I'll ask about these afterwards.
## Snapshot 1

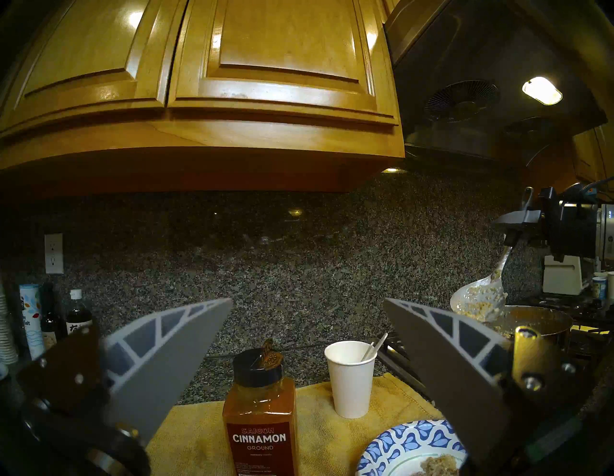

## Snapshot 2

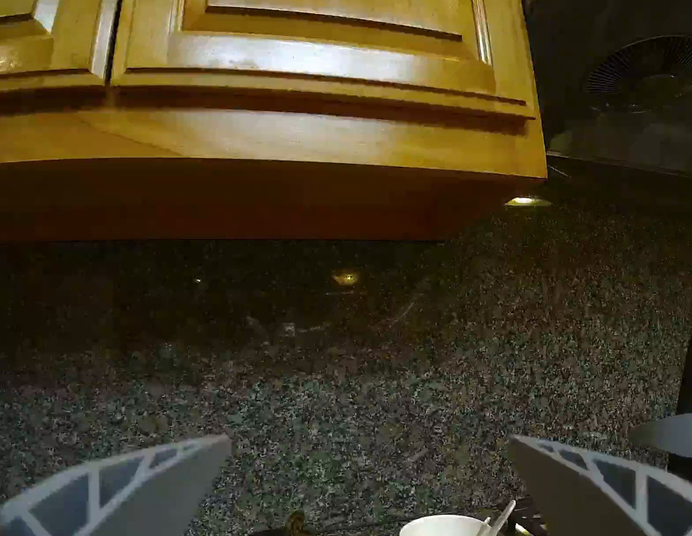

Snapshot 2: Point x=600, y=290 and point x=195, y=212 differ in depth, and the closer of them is point x=195, y=212.
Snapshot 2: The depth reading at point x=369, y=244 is 0.698 metres.
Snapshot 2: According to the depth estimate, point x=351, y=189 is 0.482 metres from the camera.
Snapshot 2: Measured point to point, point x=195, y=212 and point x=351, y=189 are 0.202 metres apart.
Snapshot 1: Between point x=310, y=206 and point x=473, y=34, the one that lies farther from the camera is point x=310, y=206.
